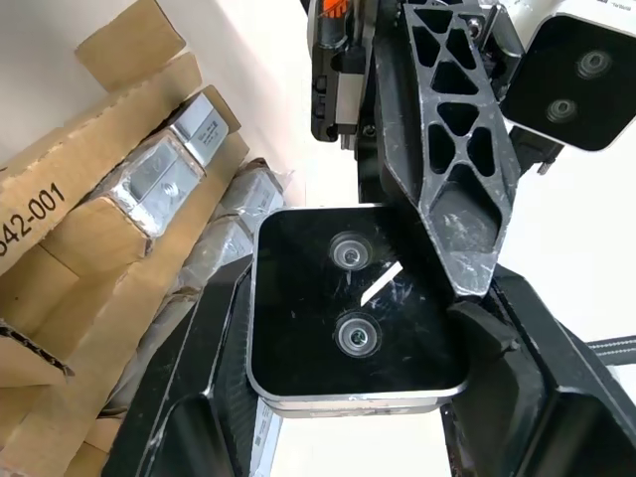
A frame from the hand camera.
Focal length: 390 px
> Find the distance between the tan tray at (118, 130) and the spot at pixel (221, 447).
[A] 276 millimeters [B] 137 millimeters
B
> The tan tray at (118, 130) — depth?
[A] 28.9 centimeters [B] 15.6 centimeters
B
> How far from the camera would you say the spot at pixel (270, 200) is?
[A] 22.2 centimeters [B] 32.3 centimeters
A
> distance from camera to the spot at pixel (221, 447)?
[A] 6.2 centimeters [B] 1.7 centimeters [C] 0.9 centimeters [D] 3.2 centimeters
A
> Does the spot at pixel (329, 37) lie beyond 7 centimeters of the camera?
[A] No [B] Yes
B
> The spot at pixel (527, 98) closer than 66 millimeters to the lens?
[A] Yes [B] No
B
